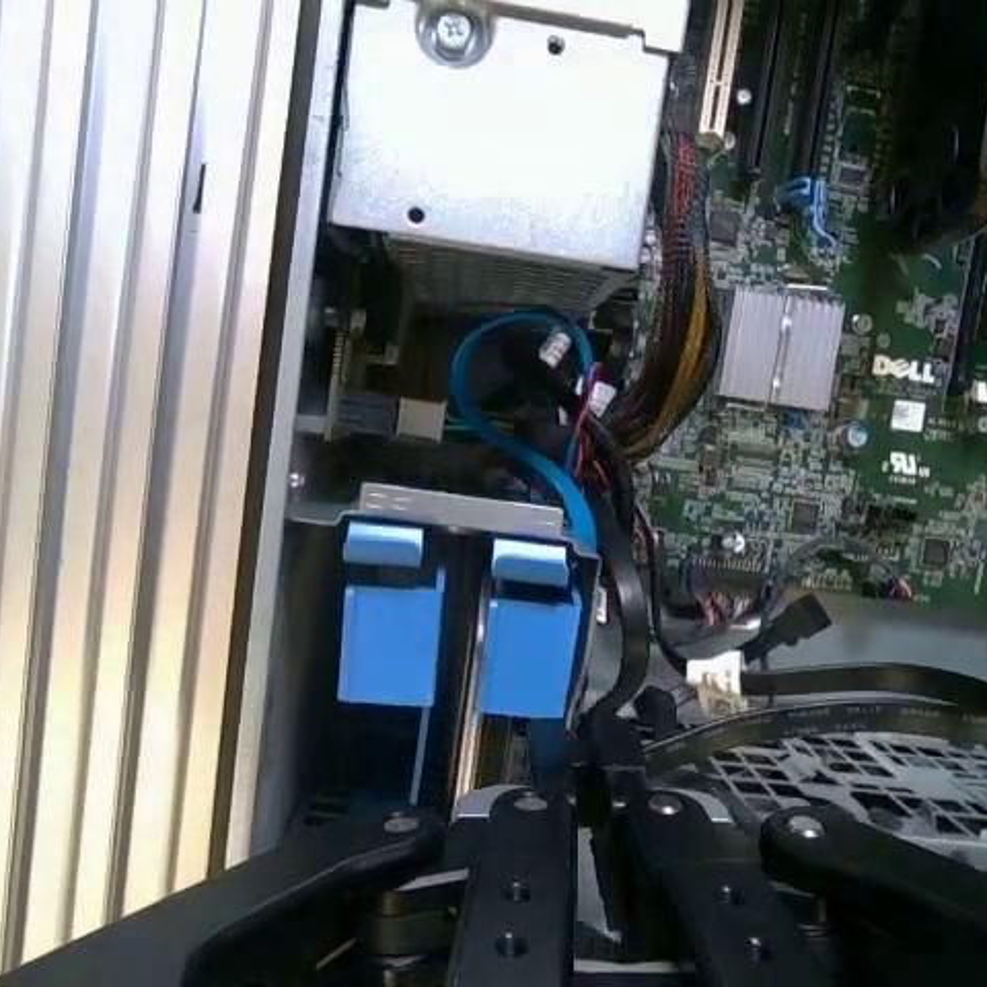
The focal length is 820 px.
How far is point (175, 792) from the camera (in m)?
0.34
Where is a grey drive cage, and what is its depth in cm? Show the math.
Location: (455, 517)
Edges: (337, 651), (588, 656)
Span in the image = √((588 − 337)² + (656 − 651)²) = 251 px
Actual span ≈ 5.6 cm
Distance from the camera = focal length × actual span ÷ span in the image = 820 × 5.6 ÷ 251 = 18.3 cm
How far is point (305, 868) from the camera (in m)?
0.10
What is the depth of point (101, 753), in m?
0.34
